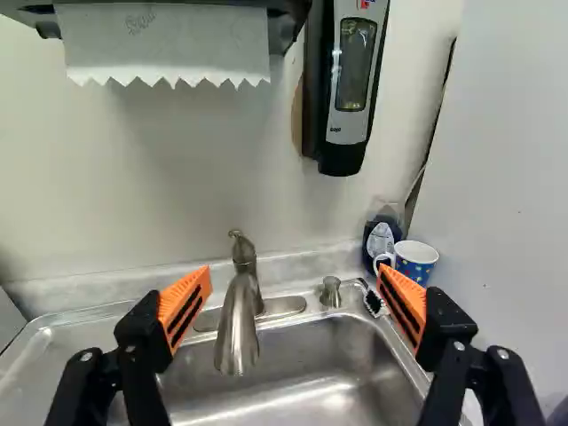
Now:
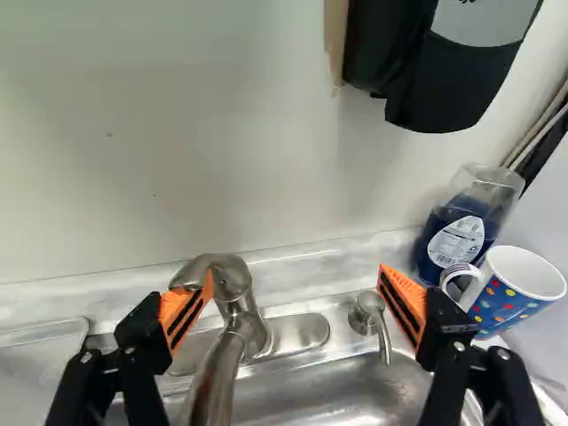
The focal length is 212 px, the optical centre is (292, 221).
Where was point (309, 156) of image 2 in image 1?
[288, 191]
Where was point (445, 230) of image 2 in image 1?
[371, 233]
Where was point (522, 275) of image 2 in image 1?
[414, 254]
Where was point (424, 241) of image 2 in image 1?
[364, 244]
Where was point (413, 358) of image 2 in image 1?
[361, 318]
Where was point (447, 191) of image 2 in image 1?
[371, 212]
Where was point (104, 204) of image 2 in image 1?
[173, 216]
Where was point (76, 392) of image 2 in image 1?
on the gripper
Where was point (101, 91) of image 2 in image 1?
[190, 160]
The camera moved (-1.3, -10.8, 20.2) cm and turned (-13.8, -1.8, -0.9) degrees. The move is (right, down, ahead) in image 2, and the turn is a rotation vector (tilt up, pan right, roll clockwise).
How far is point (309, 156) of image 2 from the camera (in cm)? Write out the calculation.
Match in image 1: (288, 191)
Lens distortion: small
Without the rotation = (288, 191) rotated by (13.8, 1.8, 0.9) degrees = (296, 136)
Disparity in y = 136 - 156 = -20 px
Pixels from centre = 136 - 221 = -85 px
Depth = (focal length · move down - pixels from centre · move ahead) / disparity = (212 · (-10.8) - (-85) · 20.2) / (-20) = (-2289.6 - (-1717)) / (-20) = -572.6 / (-20) = 28.6 cm
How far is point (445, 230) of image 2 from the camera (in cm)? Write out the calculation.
Match in image 1: (371, 233)
Lens distortion: small
Without the rotation = (371, 233) rotated by (13.8, 1.8, 0.9) degrees = (380, 183)
Disparity in x = 380 - 445 = -65 px
Pixels from centre = 380 - 292 = 88 px
Depth = (focal length · move right - pixels from centre · move ahead) / disparity = (212 · (-1.3) - 88 · 20.2) / (-65) = (-275.6 - 1777.6) / (-65) = -2053.2 / (-65) = 31.6 cm
